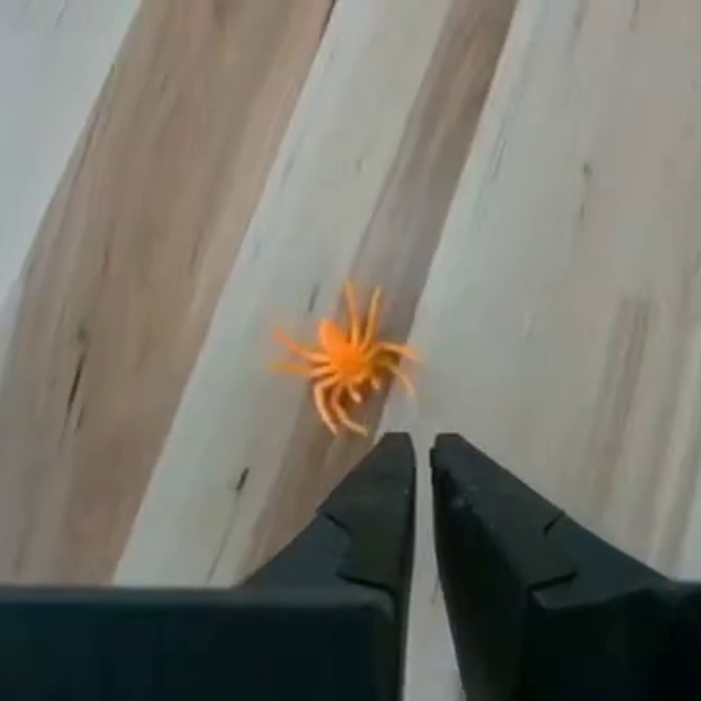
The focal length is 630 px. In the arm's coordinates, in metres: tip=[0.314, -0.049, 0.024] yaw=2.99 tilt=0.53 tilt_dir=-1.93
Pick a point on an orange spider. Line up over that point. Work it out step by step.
Orange spider: at (345, 361)
Where the gripper would land: (397, 465)
Gap right in the image: about -0.012 m
Gap up in the image: about 0.024 m
Image right, in the arm's axes = (cos(yaw), sin(yaw)) = (cos(2.99), sin(2.99)) = (-0.989, 0.151)
Image up, in the arm's axes = (-sin(yaw), cos(yaw)) = (-0.151, -0.989)
Move = gap right * image right + gap up * image up = -0.012 * (-0.989, 0.151) + 0.024 * (-0.151, -0.989) = (0.008, -0.026) m
Goal = tip + move = (0.314, -0.049) + (0.008, -0.026) = (0.322, -0.075) m
Distance to move = sqrt(0.008^2 + (-0.026)^2) = 0.027 m
Already lined up (within 0.02 m)? 0.027 >= 0.02, so no
